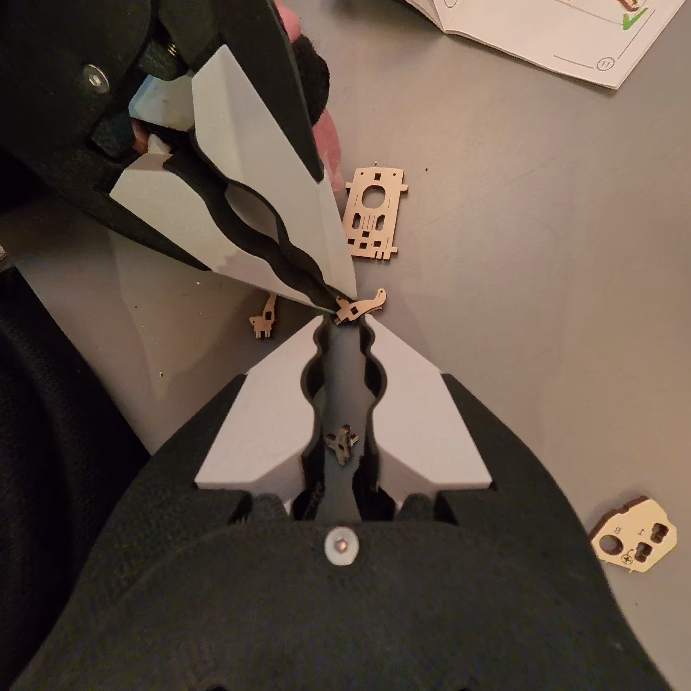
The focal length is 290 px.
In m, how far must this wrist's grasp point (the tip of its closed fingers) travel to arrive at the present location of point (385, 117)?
0.113

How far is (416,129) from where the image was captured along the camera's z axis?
0.154m

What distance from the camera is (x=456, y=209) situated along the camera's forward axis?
0.147 metres

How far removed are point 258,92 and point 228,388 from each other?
3.37 inches

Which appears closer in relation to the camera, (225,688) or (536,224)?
(225,688)

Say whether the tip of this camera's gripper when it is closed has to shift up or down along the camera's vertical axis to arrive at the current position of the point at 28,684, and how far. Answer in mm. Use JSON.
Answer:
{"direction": "down", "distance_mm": 60}

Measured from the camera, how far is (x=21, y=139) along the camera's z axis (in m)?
0.085

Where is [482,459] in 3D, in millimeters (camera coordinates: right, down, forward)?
(32, 27, 68)

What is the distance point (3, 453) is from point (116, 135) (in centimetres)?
14.1

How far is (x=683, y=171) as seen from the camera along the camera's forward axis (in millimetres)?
121

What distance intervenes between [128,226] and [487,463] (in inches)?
5.60

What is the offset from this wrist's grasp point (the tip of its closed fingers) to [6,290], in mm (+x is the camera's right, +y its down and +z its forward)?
(-284, -31, 90)

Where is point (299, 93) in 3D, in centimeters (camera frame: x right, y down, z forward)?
(-1.3, -7.2, 8.3)

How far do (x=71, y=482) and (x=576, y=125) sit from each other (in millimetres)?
298

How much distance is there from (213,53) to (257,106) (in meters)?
0.014

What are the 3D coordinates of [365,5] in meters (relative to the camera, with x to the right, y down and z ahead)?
(0.012, -0.195, 0.166)

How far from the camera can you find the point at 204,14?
71mm

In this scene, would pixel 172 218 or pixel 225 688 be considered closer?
pixel 225 688

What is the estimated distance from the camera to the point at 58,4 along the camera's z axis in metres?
0.066

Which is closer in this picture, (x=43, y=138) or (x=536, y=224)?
(x=43, y=138)

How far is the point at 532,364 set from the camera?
13.3cm

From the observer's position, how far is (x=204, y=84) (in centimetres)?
8.0

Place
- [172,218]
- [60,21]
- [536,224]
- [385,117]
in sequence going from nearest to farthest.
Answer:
[60,21]
[172,218]
[536,224]
[385,117]

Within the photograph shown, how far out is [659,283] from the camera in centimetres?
12.2

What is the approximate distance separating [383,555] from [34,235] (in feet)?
1.140

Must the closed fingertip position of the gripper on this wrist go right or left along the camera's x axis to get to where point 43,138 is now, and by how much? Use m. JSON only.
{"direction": "left", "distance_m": 0.089}

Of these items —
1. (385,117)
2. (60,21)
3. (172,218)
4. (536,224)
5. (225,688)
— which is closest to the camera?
(225,688)
